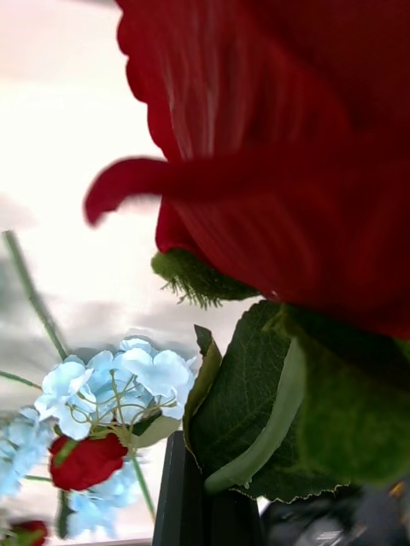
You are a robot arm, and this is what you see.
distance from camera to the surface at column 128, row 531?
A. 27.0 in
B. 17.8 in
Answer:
A
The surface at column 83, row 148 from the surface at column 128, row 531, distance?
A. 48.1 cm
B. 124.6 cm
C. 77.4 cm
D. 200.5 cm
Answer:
C
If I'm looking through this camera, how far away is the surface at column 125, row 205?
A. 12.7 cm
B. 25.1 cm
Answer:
B
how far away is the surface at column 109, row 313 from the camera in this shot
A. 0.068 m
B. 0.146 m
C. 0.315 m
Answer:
C
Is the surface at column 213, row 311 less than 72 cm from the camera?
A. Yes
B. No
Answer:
A
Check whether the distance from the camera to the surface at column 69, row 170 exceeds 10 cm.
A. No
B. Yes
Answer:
B
